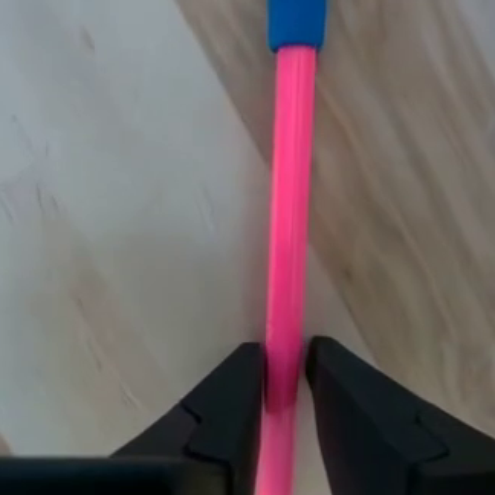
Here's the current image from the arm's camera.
(1) Distance of the pink pen @ [286, 199] from the lens? Reply in plain English.
Solution: 3.4 inches or so.
(2) Q: in the end effector's frame, how should the end effector translate to align with the pink pen @ [286, 199]? Reply in plain English.
Solution: Move the gripper 0.1 inches left and 1.5 inches up.
